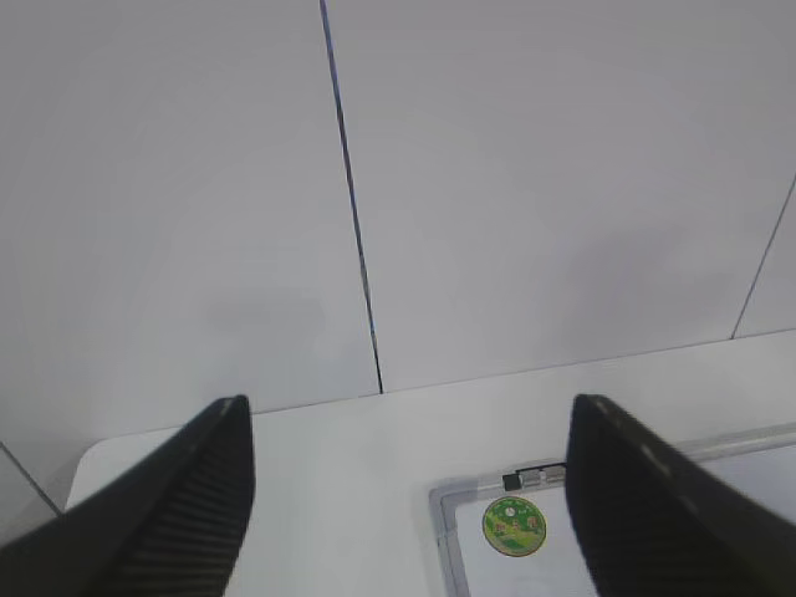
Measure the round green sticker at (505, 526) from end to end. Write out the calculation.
Physical span ≈ 5.5 cm
Edges: (481, 526), (546, 526)
Apparent span = 546 - 481 = 65 px
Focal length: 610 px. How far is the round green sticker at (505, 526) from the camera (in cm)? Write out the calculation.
Depth = focal length · physical span / apparent span = 610 · 5.5 / 65 = 51.6 cm
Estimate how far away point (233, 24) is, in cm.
39.3
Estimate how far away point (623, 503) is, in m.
0.093
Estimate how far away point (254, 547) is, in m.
0.546
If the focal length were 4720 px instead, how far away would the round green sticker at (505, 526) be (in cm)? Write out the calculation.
Depth = focal length · physical span / apparent span = 4720 · 5.5 / 65 = 399.4 cm
